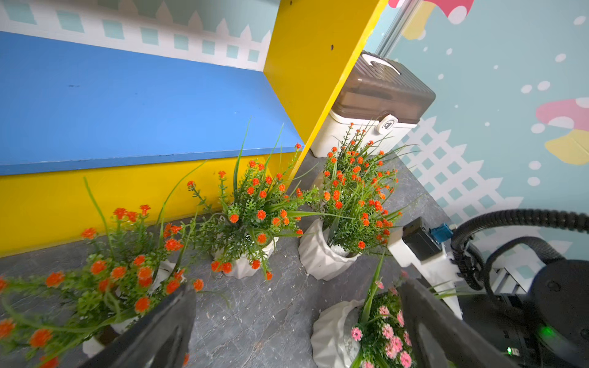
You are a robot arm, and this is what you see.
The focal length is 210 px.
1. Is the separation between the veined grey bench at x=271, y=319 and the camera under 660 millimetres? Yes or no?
yes
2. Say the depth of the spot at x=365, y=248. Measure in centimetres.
26.7 centimetres
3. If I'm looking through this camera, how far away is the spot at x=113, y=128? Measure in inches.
8.7 inches
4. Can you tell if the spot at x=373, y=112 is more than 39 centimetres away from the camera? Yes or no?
yes
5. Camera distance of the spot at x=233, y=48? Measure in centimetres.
54.5 centimetres
